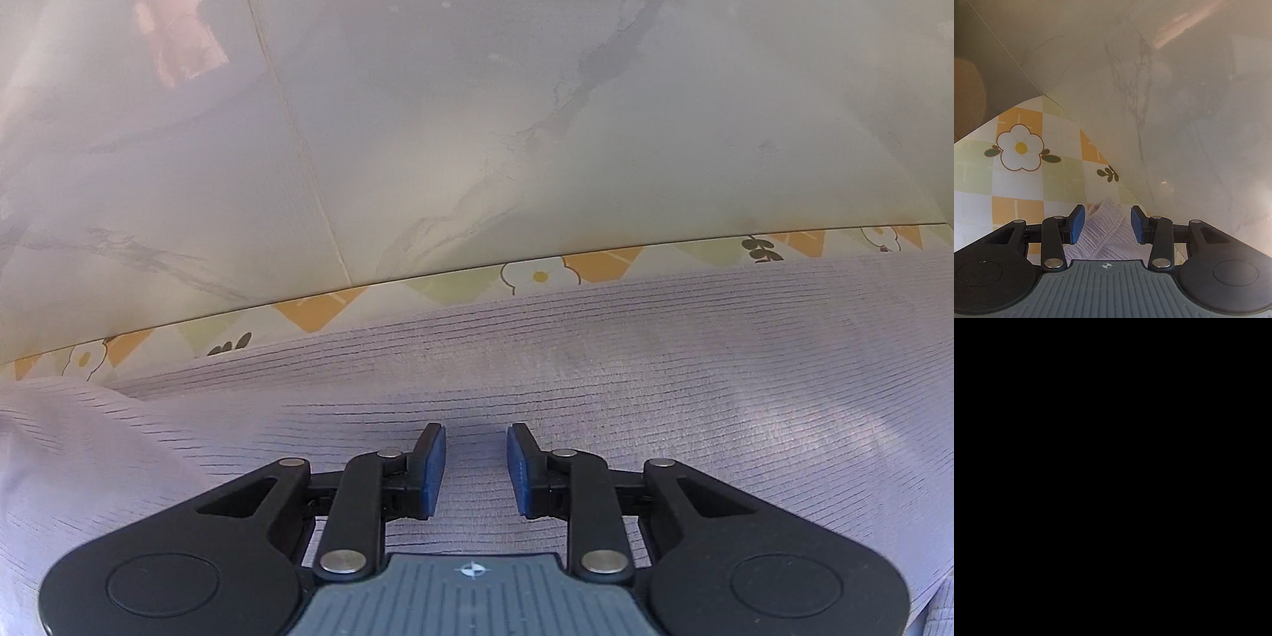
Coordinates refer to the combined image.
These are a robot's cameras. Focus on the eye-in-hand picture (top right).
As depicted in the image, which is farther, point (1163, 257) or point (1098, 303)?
point (1163, 257)

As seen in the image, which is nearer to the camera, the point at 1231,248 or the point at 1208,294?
the point at 1208,294

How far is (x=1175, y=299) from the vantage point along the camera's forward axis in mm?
40

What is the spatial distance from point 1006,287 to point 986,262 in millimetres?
16

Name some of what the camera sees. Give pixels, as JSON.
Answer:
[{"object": "tablecloth", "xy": [976, 171]}, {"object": "glossy marble wall", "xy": [1159, 98]}, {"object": "pants", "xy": [1104, 228]}]

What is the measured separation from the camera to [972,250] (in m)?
0.052

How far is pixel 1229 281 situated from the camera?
1.62 inches

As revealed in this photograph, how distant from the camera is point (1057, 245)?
6.9 cm

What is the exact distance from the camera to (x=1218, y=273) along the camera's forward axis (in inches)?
1.83

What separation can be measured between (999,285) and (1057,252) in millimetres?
29

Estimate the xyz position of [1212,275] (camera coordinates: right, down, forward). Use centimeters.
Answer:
(3.4, 4.0, 4.6)

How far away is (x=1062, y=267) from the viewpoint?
2.18 inches

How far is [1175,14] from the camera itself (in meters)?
0.126

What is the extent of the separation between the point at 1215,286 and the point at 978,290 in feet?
0.251

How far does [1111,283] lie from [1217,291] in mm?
35

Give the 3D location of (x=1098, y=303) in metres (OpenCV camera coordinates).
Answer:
(-0.004, 0.041, 0.040)

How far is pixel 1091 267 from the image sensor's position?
0.184 feet
